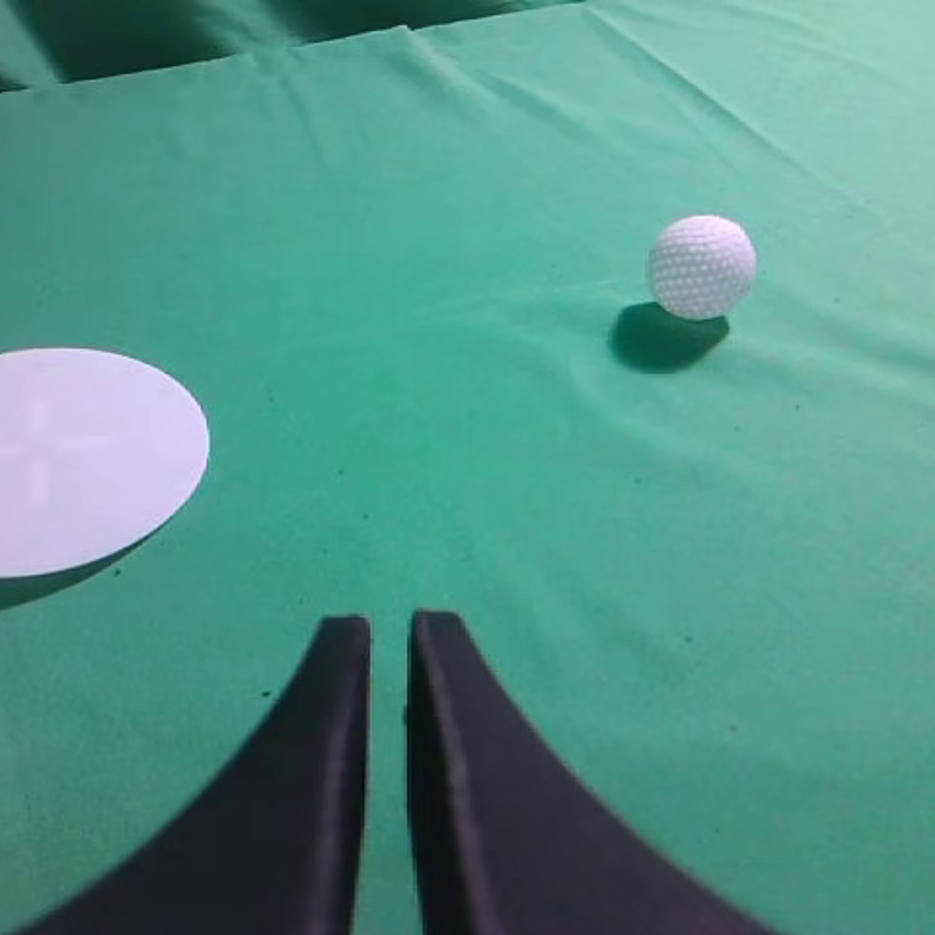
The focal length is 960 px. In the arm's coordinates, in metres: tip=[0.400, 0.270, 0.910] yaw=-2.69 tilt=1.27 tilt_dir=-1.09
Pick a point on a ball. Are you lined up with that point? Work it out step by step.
Ball: pixel (700, 265)
Spot straight below the gripper: below the picture
Offset right in the picture ≈ 0.109 m
Offset up in the picture ≈ 0.244 m
Picture right, in the arm's axes = (cos(yaw), sin(yaw)) = (cos(-2.69), sin(-2.69)) = (-0.900, -0.436)
Picture up, in the arm's axes = (-sin(yaw), cos(yaw)) = (0.436, -0.900)
Move = offset right · picture right + offset up · picture up = 0.109 · (-0.900, -0.436) + 0.244 · (0.436, -0.900) = (0.008, -0.267) m
New position = tip + move = (0.400, 0.270) + (0.008, -0.267) = (0.408, 0.003) m
Length of the move = √(0.008² + (-0.267)²) = 0.267 m
Lined up (within 0.02 m)? 0.267 ≥ 0.02, so no
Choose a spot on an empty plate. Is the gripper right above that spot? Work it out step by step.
Empty plate: pixel (30, 458)
Spot straight below the gripper: below the picture
Offset right in the picture ≈ -0.136 m
Offset up in the picture ≈ 0.186 m
Picture right, in the arm's axes = (cos(yaw), sin(yaw)) = (cos(-2.69), sin(-2.69)) = (-0.900, -0.436)
Picture up, in the arm's axes = (-sin(yaw), cos(yaw)) = (0.436, -0.900)
Move = offset right · picture right + offset up · picture up = -0.136 · (-0.900, -0.436) + 0.186 · (0.436, -0.900) = (0.203, -0.108) m
New position = tip + move = (0.400, 0.270) + (0.203, -0.108) = (0.603, 0.162) m
Length of the move = √(0.203² + (-0.108)²) = 0.230 m
Lined up (within 0.02 m)? 0.230 ≥ 0.02, so no
